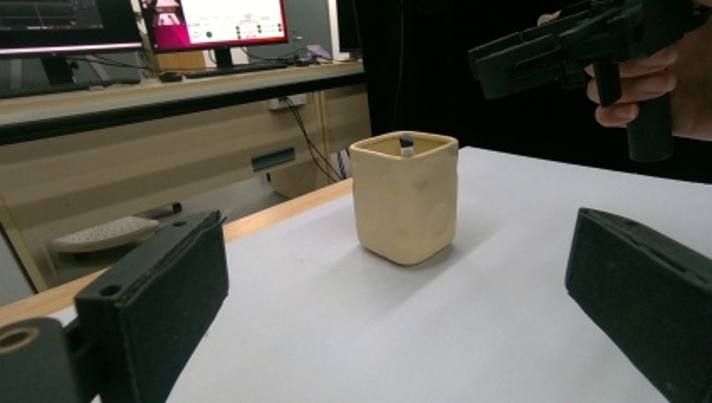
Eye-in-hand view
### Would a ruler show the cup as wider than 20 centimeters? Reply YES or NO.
NO

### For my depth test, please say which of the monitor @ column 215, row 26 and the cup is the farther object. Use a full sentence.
Between the monitor @ column 215, row 26 and the cup, the greater distance from the camera belongs to the monitor.

